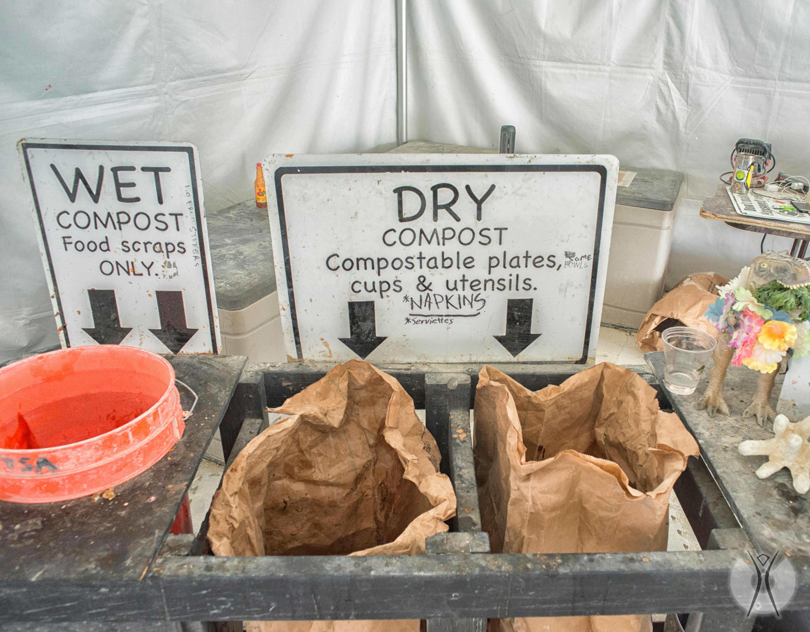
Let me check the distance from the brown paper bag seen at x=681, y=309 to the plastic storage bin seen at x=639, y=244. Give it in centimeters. 28.6 centimeters
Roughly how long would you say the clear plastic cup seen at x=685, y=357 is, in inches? 4.4 inches
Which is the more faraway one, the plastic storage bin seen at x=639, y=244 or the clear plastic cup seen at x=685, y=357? the plastic storage bin
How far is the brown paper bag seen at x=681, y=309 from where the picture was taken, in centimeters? 260.2 centimeters
